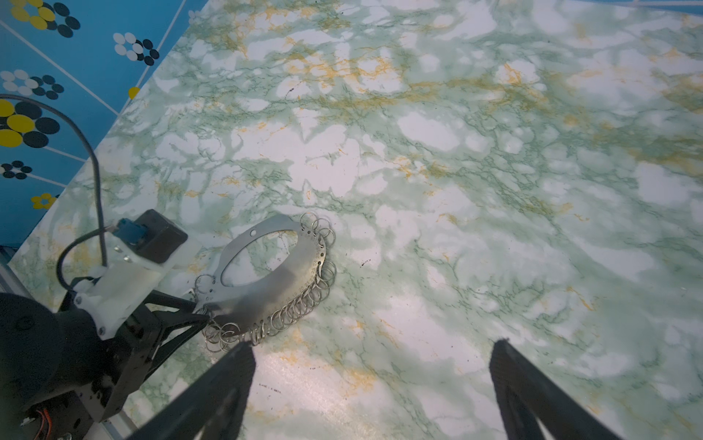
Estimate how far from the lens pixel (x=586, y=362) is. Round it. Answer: It's 22 cm away.
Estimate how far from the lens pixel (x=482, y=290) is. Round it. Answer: It's 26 cm away.
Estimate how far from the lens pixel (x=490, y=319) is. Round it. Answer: It's 25 cm away.
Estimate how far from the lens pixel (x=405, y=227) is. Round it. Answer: It's 29 cm away.
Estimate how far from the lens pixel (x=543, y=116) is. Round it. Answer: It's 30 cm away.
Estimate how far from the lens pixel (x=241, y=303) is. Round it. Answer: It's 30 cm away.
